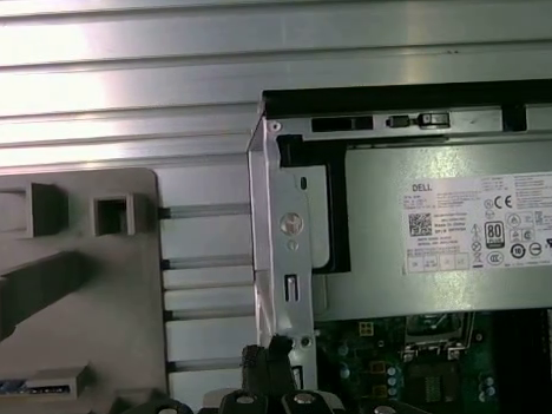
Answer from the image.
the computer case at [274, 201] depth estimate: 197 mm
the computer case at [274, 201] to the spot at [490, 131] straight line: 100 mm
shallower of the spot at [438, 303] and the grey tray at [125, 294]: The spot at [438, 303]
